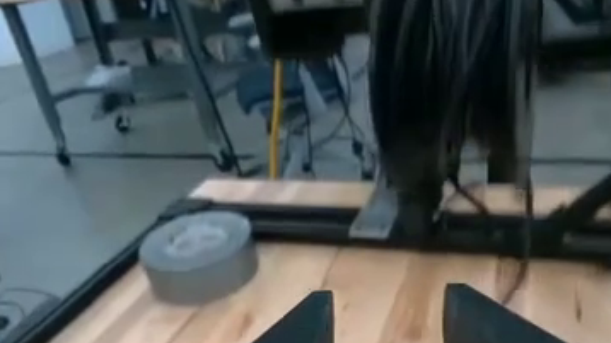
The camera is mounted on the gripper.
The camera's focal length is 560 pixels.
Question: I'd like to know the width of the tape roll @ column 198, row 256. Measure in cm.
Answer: 13.1

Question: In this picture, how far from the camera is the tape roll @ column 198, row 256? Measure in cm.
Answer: 66.2

